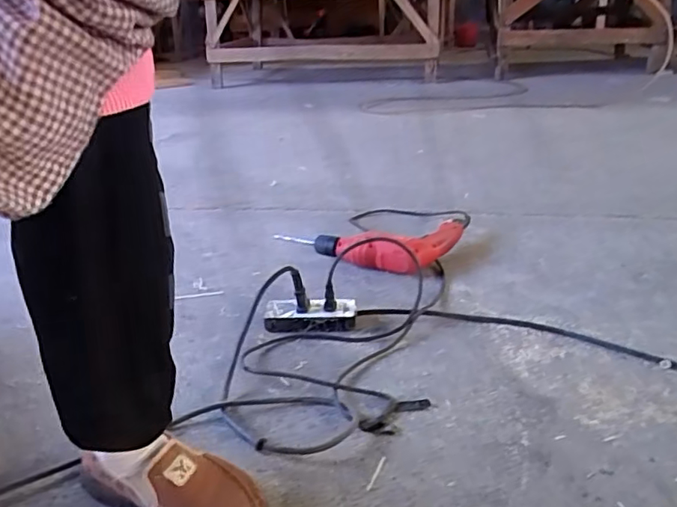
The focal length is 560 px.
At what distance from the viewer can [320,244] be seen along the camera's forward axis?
1064mm

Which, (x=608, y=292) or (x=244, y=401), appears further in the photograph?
(x=608, y=292)

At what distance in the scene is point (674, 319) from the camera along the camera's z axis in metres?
0.845

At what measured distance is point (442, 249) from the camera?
3.334 feet

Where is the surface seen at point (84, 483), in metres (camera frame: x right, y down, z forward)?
(-0.271, 0.245, 0.602)

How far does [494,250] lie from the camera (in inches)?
41.36

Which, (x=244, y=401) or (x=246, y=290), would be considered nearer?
(x=244, y=401)

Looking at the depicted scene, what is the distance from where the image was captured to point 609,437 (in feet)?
2.099

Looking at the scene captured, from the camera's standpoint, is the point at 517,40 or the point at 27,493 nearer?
the point at 27,493

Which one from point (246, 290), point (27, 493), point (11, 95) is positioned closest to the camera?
point (11, 95)

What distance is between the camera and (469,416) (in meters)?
0.677

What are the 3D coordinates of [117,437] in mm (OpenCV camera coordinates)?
(-200, 168, 513)

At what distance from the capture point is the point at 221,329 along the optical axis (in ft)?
2.882

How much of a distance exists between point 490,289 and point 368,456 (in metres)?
0.422

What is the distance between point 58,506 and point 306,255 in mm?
629

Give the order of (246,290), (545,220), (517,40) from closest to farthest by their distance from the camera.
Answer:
(246,290) → (545,220) → (517,40)

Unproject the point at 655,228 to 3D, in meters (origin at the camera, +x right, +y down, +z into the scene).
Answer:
(0.630, -0.050, 1.121)

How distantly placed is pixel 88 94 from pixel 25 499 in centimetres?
51.0

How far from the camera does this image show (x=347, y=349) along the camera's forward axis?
0.815 meters

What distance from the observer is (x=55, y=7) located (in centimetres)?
26.5

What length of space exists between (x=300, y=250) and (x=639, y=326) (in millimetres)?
602

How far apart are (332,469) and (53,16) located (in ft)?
1.699

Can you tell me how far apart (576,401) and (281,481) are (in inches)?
14.65
